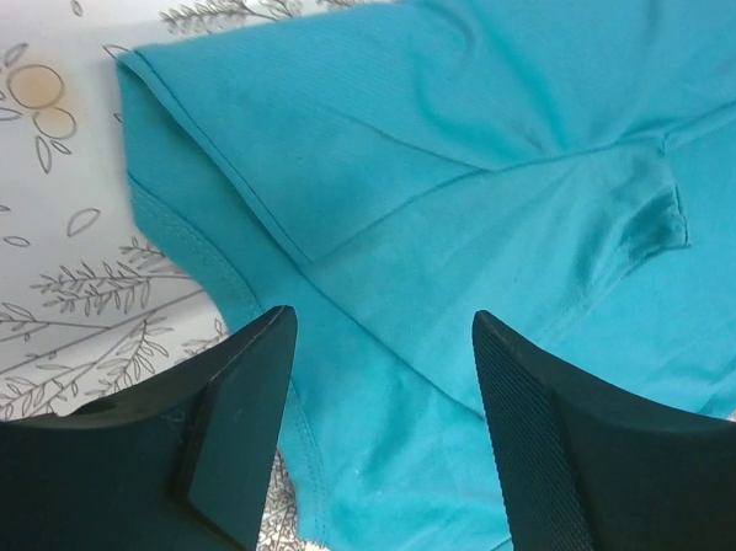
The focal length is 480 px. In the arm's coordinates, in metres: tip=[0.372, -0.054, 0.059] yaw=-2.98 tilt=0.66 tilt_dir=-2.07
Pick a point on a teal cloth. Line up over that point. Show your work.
Teal cloth: pixel (436, 156)
Spot straight below the gripper: (335, 272)
Offset right in the picture ~ 0.037 m
Offset up in the picture ~ 0.042 m
Picture right, in the arm's axes = (cos(yaw), sin(yaw)) = (cos(-2.98), sin(-2.98)) = (-0.987, -0.161)
Picture up, in the arm's axes = (-sin(yaw), cos(yaw)) = (0.161, -0.987)
Move = offset right * picture right + offset up * picture up = 0.037 * (-0.987, -0.161) + 0.042 * (0.161, -0.987) = (-0.030, -0.047) m
New position = tip + move = (0.372, -0.054) + (-0.030, -0.047) = (0.342, -0.101) m
Distance to move = sqrt((-0.030)**2 + (-0.047)**2) = 0.056 m
Lined up to begin with (within 0.02 m)? 0.056 >= 0.02, so no
